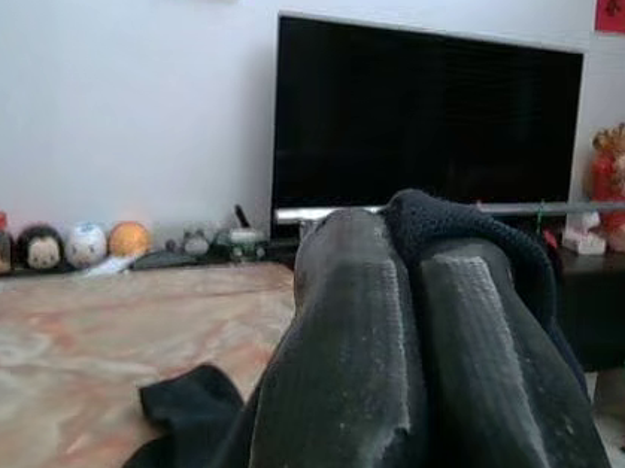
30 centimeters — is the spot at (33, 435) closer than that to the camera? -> No
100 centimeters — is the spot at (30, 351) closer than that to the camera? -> Yes
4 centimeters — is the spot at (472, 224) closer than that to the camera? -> No
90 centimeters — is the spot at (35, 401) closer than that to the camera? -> Yes
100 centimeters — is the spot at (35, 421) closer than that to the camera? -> Yes
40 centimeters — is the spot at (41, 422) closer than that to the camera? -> No
